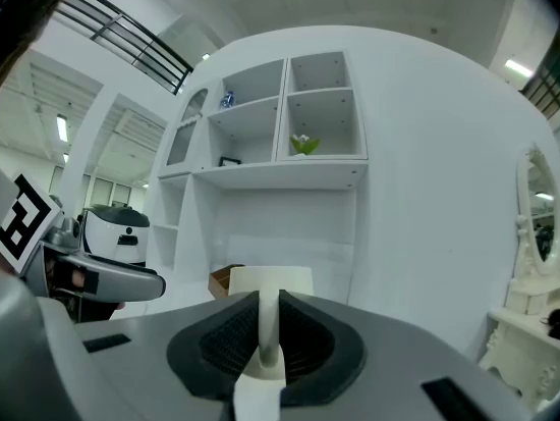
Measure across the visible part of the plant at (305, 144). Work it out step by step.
Actual span ~ 9.8 cm
Endpoints: (292, 144), (318, 144)
Span in the image = 318 - 292 = 26 px
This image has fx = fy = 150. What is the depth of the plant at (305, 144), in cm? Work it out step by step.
Depth = focal length * actual span / span in the image = 150 * 9.8 / 26 = 56.5 cm
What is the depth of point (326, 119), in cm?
61.7
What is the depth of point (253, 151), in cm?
82.7
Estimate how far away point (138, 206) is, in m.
4.965
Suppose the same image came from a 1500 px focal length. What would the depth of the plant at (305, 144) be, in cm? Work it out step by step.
Depth = focal length * actual span / span in the image = 1500 * 9.8 / 26 = 565.4 cm
